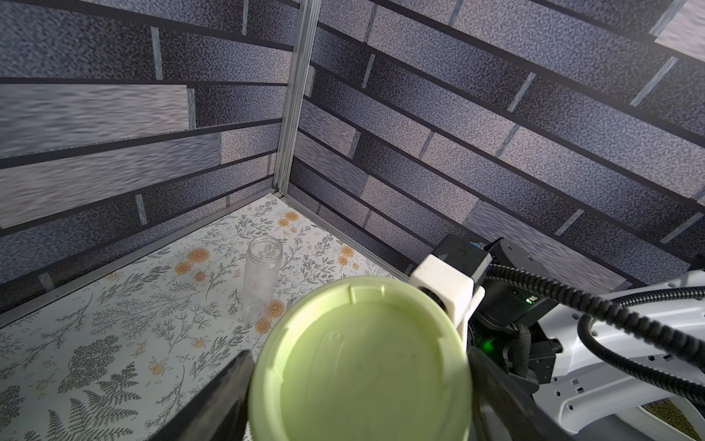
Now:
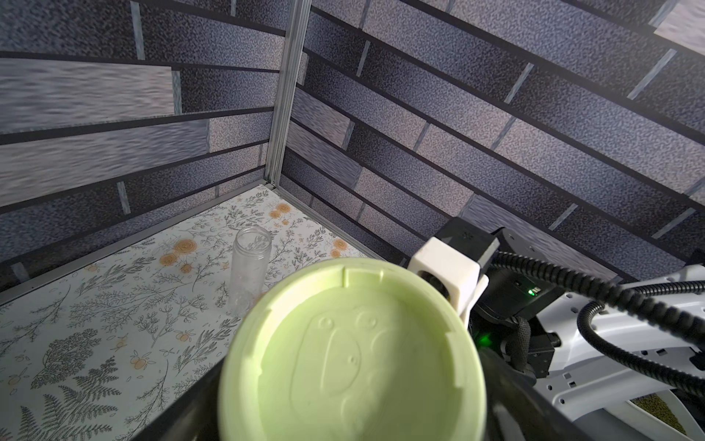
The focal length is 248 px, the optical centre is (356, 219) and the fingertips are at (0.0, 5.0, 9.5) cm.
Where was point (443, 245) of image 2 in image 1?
[439, 262]
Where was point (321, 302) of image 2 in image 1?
[331, 319]
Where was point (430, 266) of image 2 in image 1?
[427, 282]
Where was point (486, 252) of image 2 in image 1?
[479, 267]
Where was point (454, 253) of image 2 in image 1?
[450, 269]
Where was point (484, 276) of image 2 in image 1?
[480, 288]
